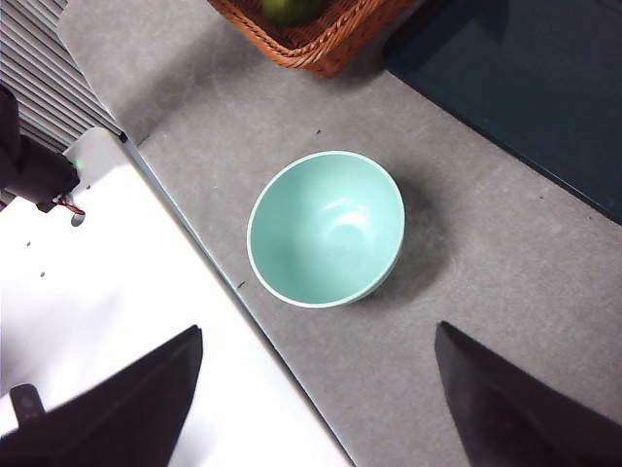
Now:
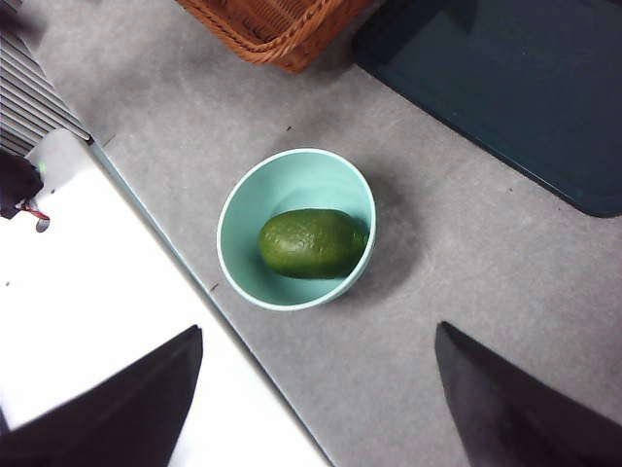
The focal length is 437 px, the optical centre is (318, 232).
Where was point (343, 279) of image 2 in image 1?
[369, 281]
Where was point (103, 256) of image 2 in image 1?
[135, 251]
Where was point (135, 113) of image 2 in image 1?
[169, 114]
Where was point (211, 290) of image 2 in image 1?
[238, 287]
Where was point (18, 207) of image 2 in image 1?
[55, 201]
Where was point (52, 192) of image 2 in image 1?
[88, 187]
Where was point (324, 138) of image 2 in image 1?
[353, 142]
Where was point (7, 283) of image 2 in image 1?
[42, 273]
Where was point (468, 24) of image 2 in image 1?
[501, 32]
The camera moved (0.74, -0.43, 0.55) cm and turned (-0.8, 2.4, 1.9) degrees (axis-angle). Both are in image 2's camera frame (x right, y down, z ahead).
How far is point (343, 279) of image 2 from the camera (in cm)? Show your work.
In image 1: (369, 281)
Lens distortion: small
Corrected for the turn = (369, 281) rotated by (0.8, -2.4, -1.9) degrees = (352, 273)
Disparity in x = 352 - 343 = 9 px, too small to triangulate
Estimated depth ≈ 33.5 cm
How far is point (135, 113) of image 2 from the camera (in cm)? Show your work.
In image 1: (169, 114)
Lens distortion: small
Corrected for the turn = (169, 114) rotated by (0.8, -2.4, -1.9) degrees = (144, 111)
Disparity in x = 144 - 135 = 9 px, too small to triangulate
Estimated depth ≈ 48.0 cm
